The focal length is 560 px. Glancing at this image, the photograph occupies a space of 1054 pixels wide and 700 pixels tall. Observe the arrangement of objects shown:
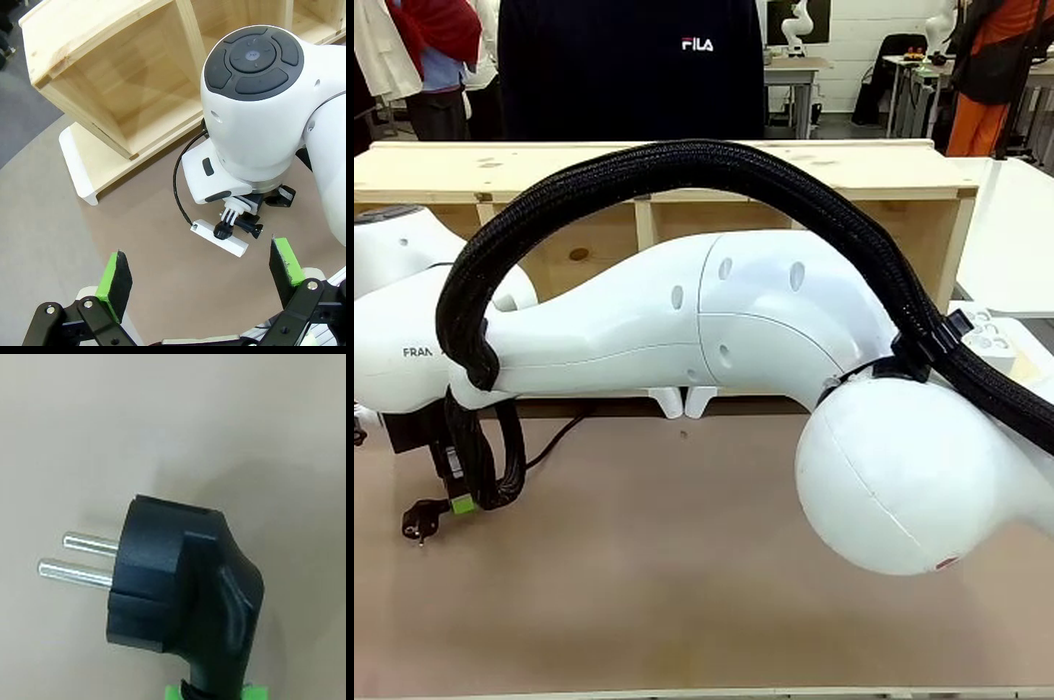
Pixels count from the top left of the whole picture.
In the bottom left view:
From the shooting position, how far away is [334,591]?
0.526ft

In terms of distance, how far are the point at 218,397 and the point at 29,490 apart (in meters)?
0.061

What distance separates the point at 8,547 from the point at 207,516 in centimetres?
7.8

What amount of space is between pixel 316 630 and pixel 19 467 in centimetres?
10.1

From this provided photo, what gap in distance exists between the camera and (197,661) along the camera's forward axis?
11.9cm

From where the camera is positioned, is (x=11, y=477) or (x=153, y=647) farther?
(x=11, y=477)

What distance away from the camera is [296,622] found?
16.4cm

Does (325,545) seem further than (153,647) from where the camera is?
Yes

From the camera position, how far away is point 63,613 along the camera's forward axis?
0.172m

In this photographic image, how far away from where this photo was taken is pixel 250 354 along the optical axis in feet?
0.483

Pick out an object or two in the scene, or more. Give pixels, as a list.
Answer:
- cable [217, 675]

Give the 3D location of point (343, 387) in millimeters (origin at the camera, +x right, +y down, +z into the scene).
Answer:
(46, -39, 146)

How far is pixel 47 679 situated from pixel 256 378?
0.115m

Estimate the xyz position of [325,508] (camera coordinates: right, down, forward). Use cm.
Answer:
(4.3, -0.5, 15.5)

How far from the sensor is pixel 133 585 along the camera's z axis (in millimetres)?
114

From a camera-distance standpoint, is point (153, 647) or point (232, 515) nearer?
point (153, 647)

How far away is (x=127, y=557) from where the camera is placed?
113mm

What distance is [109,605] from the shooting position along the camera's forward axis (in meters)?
0.116
